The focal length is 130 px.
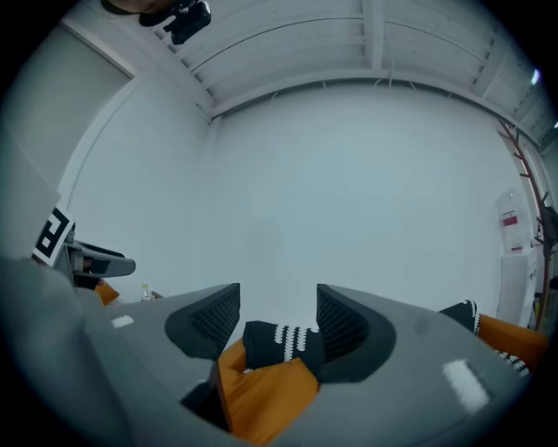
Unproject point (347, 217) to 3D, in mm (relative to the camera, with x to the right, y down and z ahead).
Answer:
(406, -22, 715)

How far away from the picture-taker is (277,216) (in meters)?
0.86

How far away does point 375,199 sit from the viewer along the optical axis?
67.8cm

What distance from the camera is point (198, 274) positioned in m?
0.98

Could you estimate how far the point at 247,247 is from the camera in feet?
2.89

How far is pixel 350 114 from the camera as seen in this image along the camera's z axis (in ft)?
2.79

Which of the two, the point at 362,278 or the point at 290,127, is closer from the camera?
the point at 362,278

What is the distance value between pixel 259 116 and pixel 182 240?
144.4 centimetres

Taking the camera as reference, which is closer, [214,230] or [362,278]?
[362,278]

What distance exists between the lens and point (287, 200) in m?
0.86

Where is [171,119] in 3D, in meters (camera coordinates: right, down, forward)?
(-0.990, -0.954, 0.836)

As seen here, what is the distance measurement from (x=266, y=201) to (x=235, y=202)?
263mm

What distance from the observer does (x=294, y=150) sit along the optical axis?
935 mm

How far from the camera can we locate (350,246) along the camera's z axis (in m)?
0.68

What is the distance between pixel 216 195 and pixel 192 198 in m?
0.30

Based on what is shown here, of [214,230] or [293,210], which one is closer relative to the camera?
[293,210]

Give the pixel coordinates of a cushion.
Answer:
[261, 388]

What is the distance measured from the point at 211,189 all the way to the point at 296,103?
1.21 metres
